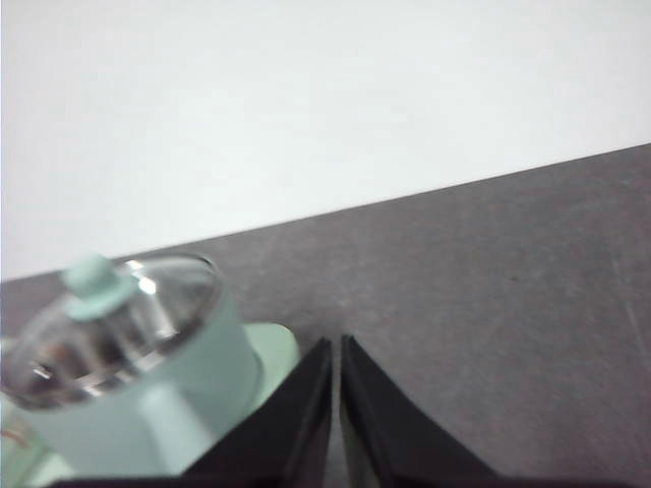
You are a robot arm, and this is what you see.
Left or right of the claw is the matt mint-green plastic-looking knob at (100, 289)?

left

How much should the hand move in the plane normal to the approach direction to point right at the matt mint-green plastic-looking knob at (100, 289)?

155 mm left / 67 mm down

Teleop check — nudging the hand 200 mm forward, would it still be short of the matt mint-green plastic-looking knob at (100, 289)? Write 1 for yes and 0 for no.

0

